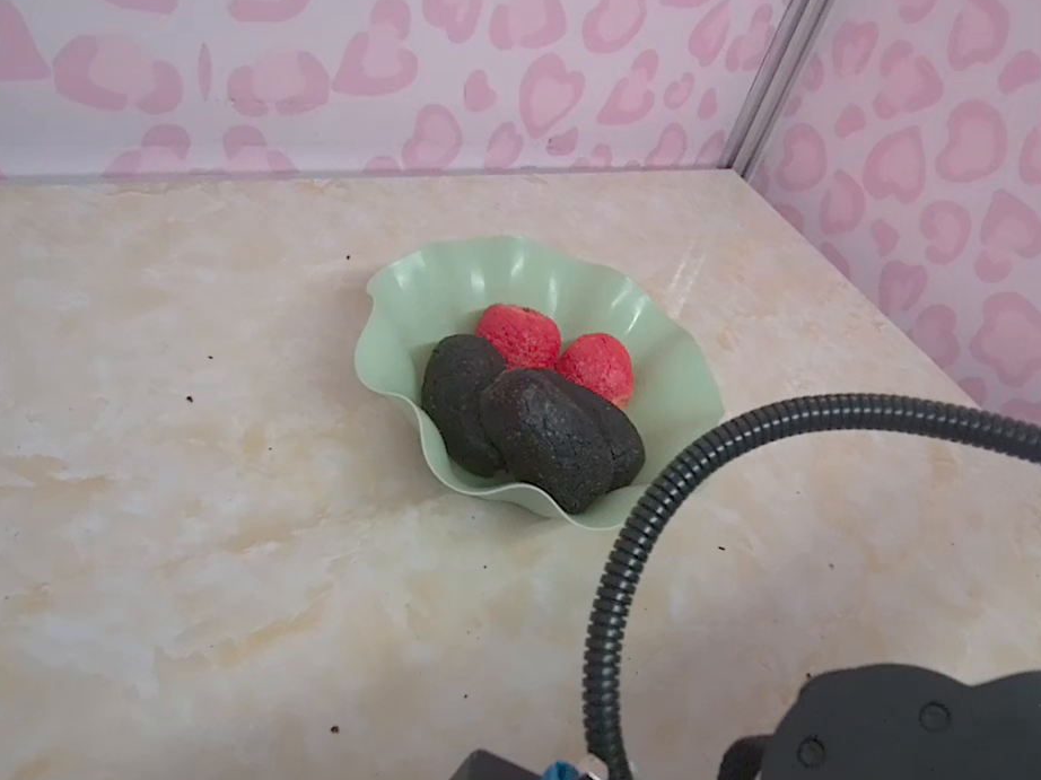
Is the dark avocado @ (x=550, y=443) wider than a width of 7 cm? No
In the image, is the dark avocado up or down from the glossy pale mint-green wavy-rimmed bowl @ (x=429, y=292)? Down
